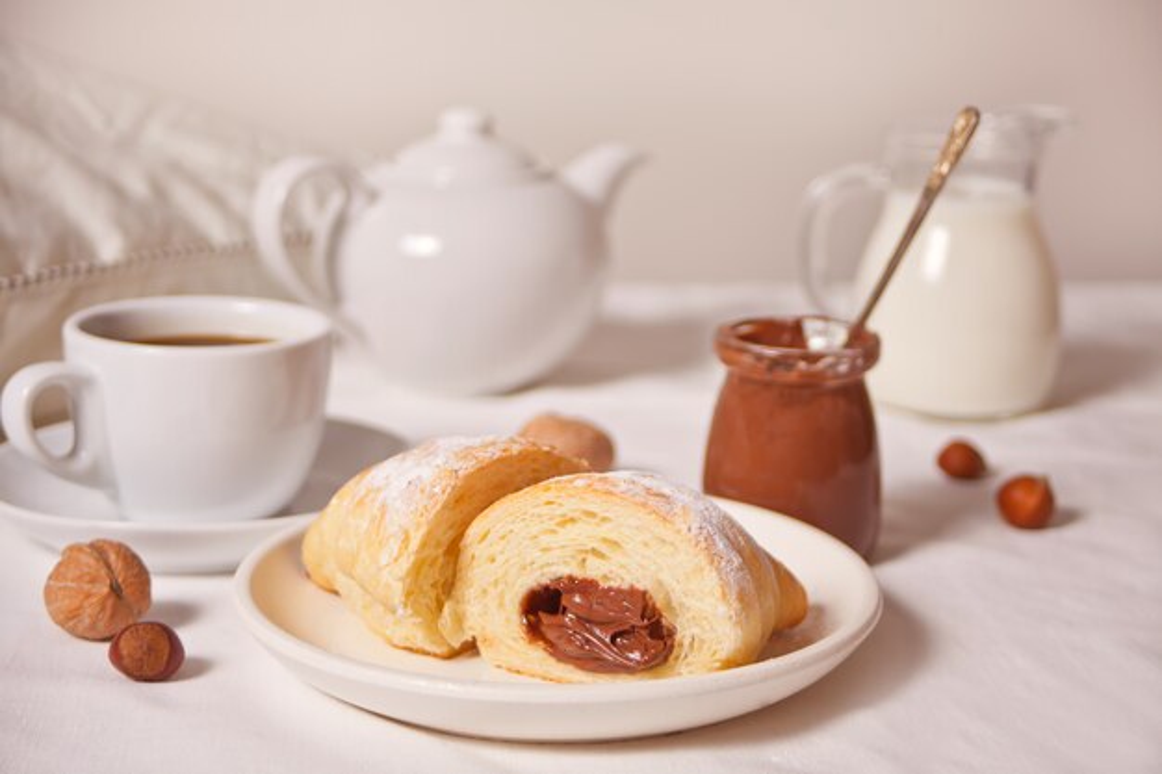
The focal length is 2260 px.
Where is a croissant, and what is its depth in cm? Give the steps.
Location: (615, 581)
Endpoints: (455, 574), (804, 593)
Size in pixels = √((804 - 455)² + (593 - 574)²) = 350 px
Physical size ≈ 9.2 cm
Depth = focal length × physical size / size in pixels = 2260 × 9.2 / 350 = 59.4 cm
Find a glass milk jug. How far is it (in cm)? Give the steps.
Location: (953, 270)
Endpoints: (942, 132), (968, 418)
Size in pixels = √((968 - 942)² + (418 - 132)²) = 287 px
Physical size ≈ 11.0 cm
Depth = focal length × physical size / size in pixels = 2260 × 11.0 / 287 = 86.6 cm
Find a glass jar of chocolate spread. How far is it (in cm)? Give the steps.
Location: (799, 425)
Endpoints: (765, 320), (860, 554)
Size in pixels = √((860 - 765)² + (554 - 320)²) = 253 px
Physical size ≈ 7.8 cm
Depth = focal length × physical size / size in pixels = 2260 × 7.8 / 253 = 69.7 cm
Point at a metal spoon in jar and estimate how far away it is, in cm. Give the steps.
Location: (914, 225)
Endpoints: (826, 348), (979, 112)
Size in pixels = √((979 - 826)² + (348 - 112)²) = 281 px
Physical size ≈ 8.7 cm
Depth = focal length × physical size / size in pixels = 2260 × 8.7 / 281 = 70.0 cm
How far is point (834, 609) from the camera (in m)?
0.633
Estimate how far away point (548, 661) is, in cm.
59.9
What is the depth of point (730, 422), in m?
0.710
